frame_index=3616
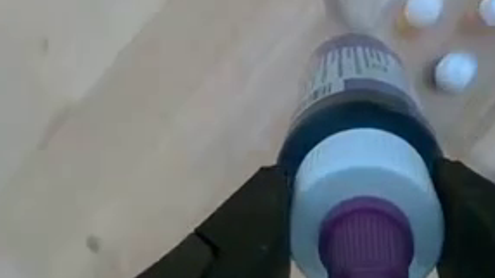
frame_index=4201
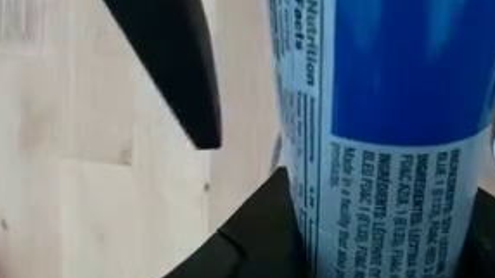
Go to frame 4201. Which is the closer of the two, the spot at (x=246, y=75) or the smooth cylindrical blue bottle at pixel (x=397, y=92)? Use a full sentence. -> Comparing the spot at (x=246, y=75) with the smooth cylindrical blue bottle at pixel (x=397, y=92), the nearer to the camera is the smooth cylindrical blue bottle at pixel (x=397, y=92).
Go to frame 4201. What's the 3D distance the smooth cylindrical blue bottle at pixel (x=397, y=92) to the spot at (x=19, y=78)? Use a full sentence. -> From the smooth cylindrical blue bottle at pixel (x=397, y=92) to the spot at (x=19, y=78) it is 32.2 cm.
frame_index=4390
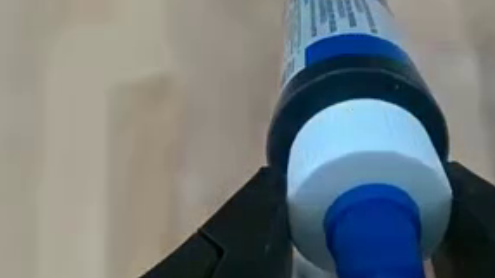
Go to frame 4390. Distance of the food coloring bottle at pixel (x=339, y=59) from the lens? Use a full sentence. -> The depth of the food coloring bottle at pixel (x=339, y=59) is 10.1 cm.
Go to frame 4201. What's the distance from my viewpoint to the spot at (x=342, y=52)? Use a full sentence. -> The camera is separated from the spot at (x=342, y=52) by 6.5 cm.
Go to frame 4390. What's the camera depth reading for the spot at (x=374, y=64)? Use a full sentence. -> Looking through the camera, the spot at (x=374, y=64) is about 9.7 cm away.
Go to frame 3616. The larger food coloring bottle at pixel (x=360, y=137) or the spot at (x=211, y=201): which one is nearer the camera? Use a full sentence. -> Comparing the larger food coloring bottle at pixel (x=360, y=137) and the spot at (x=211, y=201), the smaller distance from the camera belongs to the larger food coloring bottle at pixel (x=360, y=137).
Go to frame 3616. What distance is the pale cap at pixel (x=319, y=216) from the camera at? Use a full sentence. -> Looking through the camera, the pale cap at pixel (x=319, y=216) is about 9.9 cm away.
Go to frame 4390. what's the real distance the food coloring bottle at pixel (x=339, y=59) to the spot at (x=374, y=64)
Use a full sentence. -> The actual distance between the food coloring bottle at pixel (x=339, y=59) and the spot at (x=374, y=64) is close to 0.7 cm.
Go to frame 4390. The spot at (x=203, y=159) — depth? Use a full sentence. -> The spot at (x=203, y=159) has a depth from the camera of 36.2 cm.
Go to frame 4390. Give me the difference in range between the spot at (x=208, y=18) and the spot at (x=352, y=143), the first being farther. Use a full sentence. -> The spot at (x=208, y=18) is more remote from the camera than the spot at (x=352, y=143) by 30.5 cm.
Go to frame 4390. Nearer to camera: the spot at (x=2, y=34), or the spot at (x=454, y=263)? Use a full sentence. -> In the depth comparison of the spot at (x=2, y=34) and the spot at (x=454, y=263), the closer one is the spot at (x=454, y=263).
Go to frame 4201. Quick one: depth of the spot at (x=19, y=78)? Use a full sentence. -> The depth of the spot at (x=19, y=78) is 34.6 cm.
